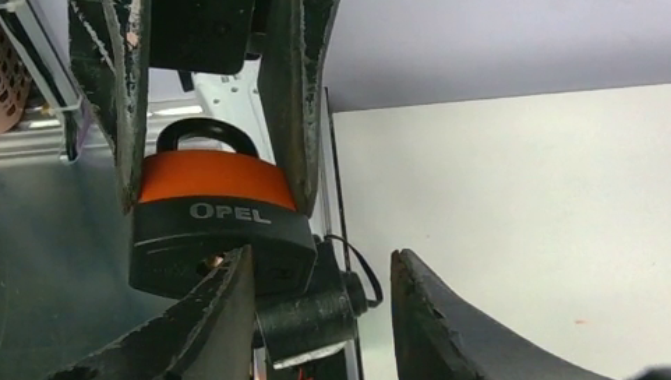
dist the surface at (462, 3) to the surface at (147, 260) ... 58.0 cm.
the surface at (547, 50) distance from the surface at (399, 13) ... 19.2 cm.
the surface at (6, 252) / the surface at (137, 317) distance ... 16.6 cm.
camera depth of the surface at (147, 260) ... 14.0 cm.
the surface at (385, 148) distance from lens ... 67.5 cm.
